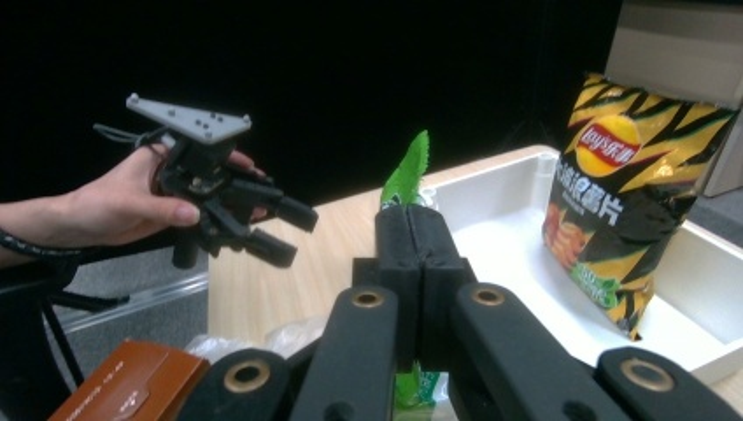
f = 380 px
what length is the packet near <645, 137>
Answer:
I'd say 18.0 cm.
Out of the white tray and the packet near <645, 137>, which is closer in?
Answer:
It looks like the packet is nearer.
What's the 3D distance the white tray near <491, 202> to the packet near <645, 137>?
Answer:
It comes to 21.0 cm.
